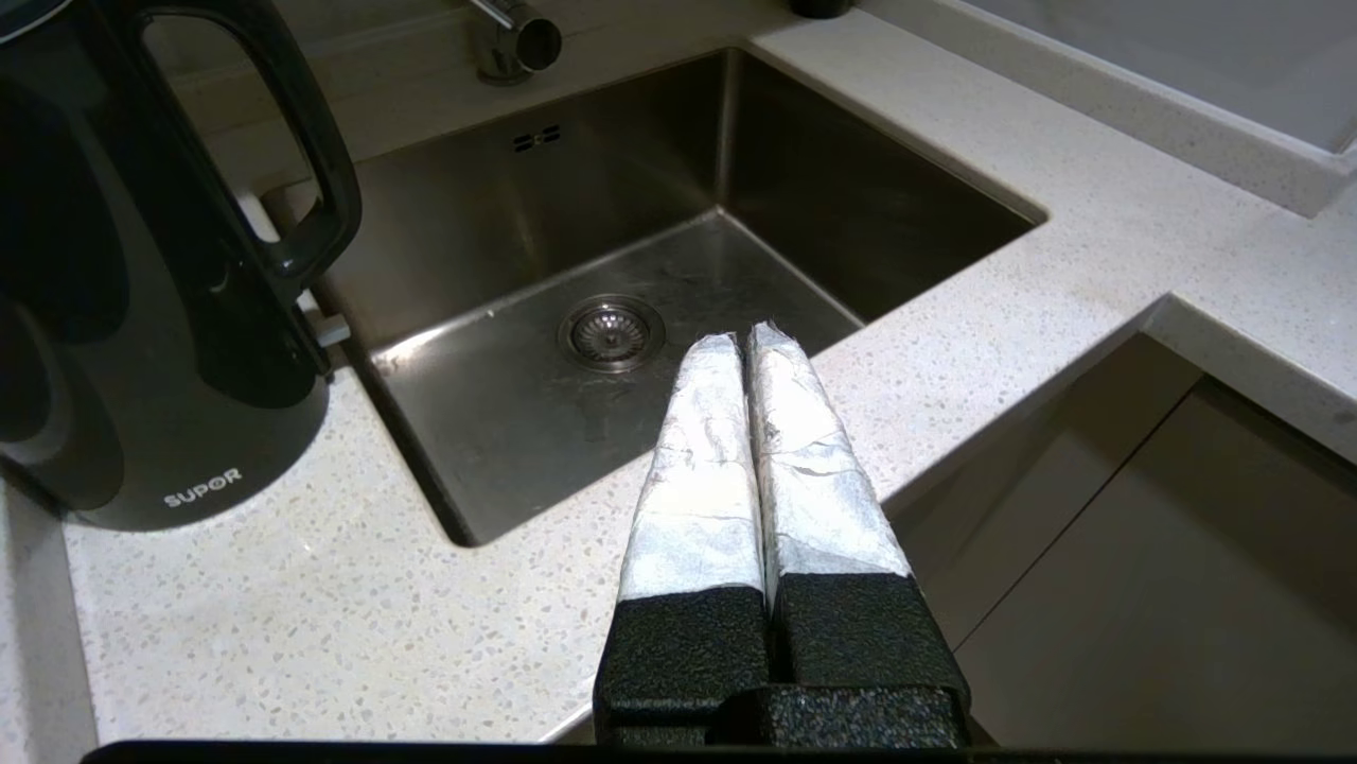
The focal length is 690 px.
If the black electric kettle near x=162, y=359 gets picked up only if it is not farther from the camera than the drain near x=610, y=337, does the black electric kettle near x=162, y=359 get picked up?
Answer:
Yes.
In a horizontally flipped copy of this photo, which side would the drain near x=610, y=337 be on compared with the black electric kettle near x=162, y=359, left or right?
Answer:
Left.
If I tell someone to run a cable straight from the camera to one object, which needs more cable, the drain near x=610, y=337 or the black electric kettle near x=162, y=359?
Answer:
The drain.
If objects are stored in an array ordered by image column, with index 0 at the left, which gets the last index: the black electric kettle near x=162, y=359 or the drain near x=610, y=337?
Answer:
The drain.
